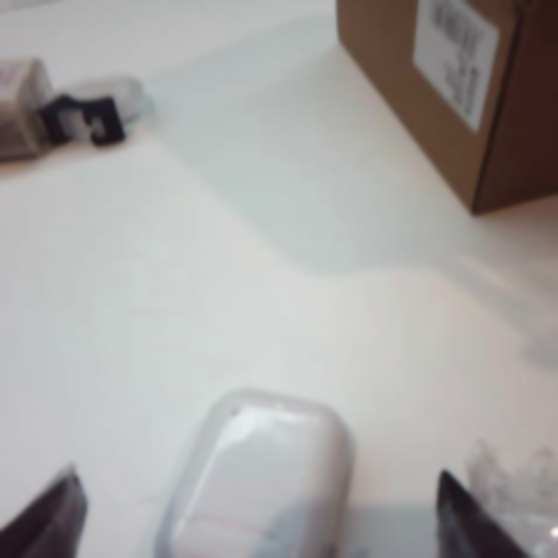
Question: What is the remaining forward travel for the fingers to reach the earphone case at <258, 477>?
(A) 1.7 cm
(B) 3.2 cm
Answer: B

